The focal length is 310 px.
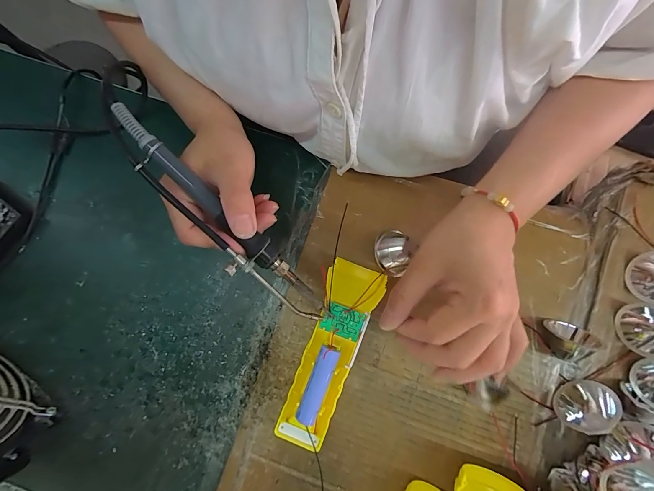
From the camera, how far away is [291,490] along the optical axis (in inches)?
10.63

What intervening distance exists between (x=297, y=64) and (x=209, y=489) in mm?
346

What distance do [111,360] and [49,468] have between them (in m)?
0.098

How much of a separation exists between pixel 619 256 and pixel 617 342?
7.4 cm

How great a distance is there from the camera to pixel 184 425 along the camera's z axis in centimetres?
28.5

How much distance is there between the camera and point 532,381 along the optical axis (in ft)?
0.919

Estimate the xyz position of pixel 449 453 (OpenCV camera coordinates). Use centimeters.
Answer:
(10.7, 18.3, 27.7)

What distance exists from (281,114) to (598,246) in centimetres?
30.3

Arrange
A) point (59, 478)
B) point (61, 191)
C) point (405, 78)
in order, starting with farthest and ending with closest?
1. point (61, 191)
2. point (59, 478)
3. point (405, 78)

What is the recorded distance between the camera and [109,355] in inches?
11.49

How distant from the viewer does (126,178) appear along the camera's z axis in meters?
0.325

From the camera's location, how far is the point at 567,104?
214mm

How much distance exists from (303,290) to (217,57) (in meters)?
0.177

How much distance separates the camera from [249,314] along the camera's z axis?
0.304 meters

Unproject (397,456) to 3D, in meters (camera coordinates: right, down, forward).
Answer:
(0.062, 0.185, 0.277)

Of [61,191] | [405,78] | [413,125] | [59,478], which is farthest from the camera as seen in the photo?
[61,191]

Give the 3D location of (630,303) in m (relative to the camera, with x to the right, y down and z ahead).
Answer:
(0.256, 0.049, 0.266)

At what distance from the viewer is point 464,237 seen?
210 millimetres

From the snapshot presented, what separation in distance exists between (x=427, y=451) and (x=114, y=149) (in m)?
0.417

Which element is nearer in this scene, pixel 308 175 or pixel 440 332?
pixel 440 332

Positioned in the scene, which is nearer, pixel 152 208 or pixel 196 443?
pixel 196 443

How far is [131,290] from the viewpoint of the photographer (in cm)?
30.2
